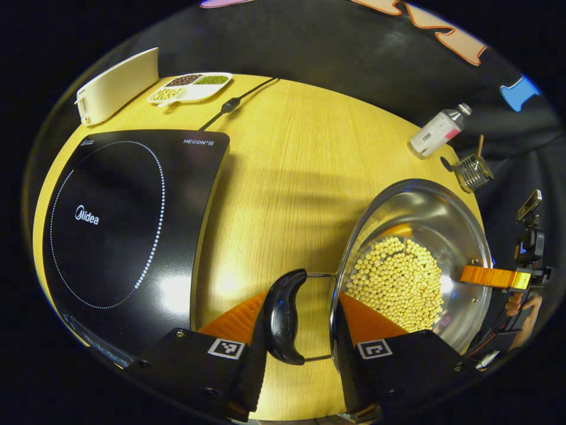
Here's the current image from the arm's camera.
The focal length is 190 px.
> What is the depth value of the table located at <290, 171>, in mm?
236
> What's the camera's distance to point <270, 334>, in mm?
91
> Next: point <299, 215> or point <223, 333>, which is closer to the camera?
point <223, 333>
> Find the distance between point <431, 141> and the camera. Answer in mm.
264
